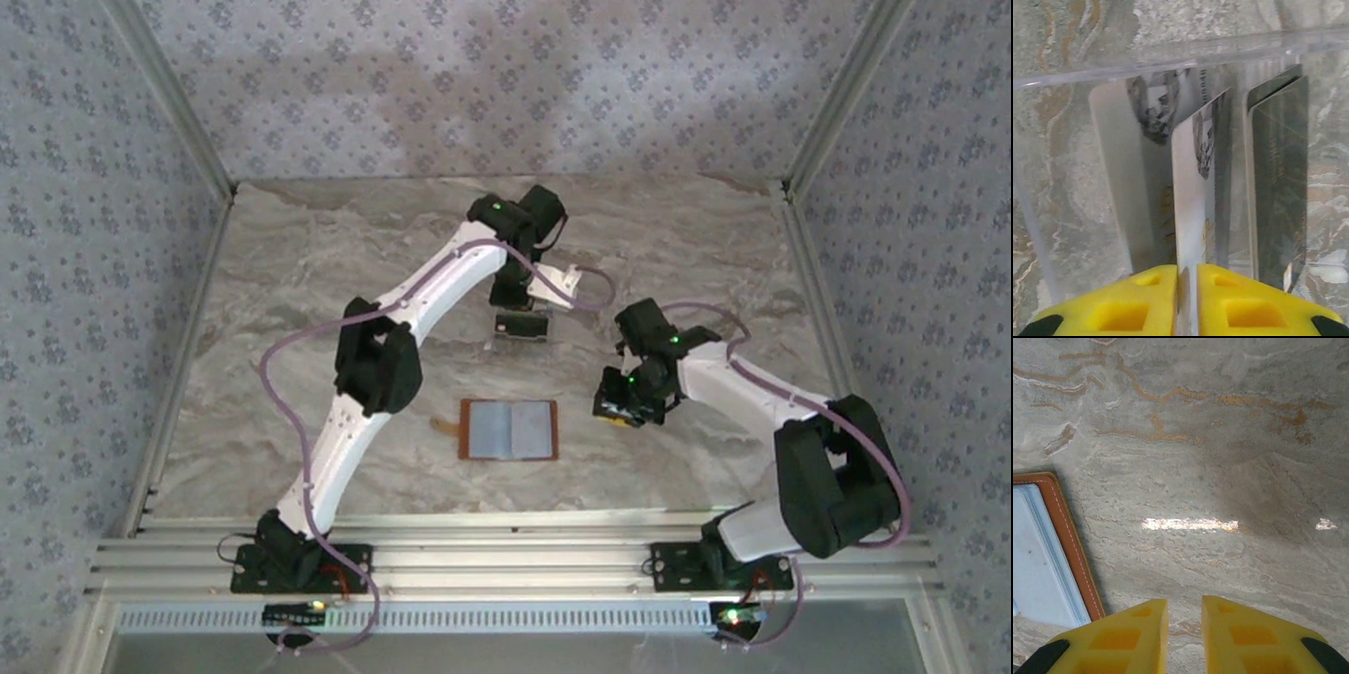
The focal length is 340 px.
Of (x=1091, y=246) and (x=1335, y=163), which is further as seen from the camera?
(x=1091, y=246)

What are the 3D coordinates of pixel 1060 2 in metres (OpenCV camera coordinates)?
(-0.050, -0.069, 0.136)

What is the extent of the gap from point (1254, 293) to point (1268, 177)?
0.123ft

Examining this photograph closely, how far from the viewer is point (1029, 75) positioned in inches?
5.98

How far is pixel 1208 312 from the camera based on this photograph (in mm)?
66

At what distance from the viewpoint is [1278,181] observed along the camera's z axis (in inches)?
4.21

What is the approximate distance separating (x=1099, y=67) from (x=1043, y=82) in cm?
2.9

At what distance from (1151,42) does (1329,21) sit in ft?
0.22

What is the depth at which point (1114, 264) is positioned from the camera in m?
0.19

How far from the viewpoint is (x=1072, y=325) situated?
0.200ft

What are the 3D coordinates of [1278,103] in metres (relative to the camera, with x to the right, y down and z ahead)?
(0.029, -0.019, 0.100)

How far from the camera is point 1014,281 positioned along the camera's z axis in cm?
21.0

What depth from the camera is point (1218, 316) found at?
0.06 m

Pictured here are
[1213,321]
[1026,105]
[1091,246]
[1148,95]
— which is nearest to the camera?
[1213,321]

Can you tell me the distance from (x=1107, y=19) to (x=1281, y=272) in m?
0.12

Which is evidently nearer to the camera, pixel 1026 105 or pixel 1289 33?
pixel 1289 33

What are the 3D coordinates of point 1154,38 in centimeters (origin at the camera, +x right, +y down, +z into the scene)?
(-1.1, -5.3, 13.4)

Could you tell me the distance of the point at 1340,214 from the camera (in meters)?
0.15

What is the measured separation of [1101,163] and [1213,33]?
0.260 ft

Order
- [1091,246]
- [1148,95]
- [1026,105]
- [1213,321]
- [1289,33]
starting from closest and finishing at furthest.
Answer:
[1213,321] → [1148,95] → [1289,33] → [1026,105] → [1091,246]

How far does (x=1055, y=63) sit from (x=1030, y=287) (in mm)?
141

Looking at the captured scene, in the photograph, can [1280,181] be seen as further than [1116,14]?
No

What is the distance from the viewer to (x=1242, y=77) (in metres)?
0.13
